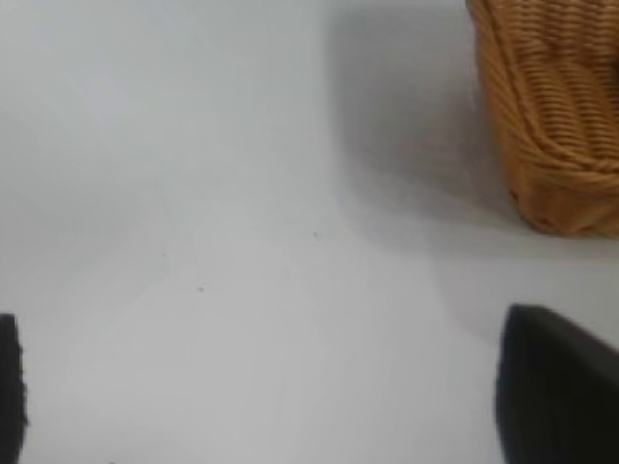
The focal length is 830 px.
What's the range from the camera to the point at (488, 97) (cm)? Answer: 43.8 centimeters.
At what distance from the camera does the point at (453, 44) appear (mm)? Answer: 553 millimeters.
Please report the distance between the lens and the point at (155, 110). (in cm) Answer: 49.3 centimeters.
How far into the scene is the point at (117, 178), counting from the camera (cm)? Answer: 45.9 centimeters.
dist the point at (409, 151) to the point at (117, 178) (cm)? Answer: 17.0 centimeters.
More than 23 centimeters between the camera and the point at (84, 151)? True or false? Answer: True.
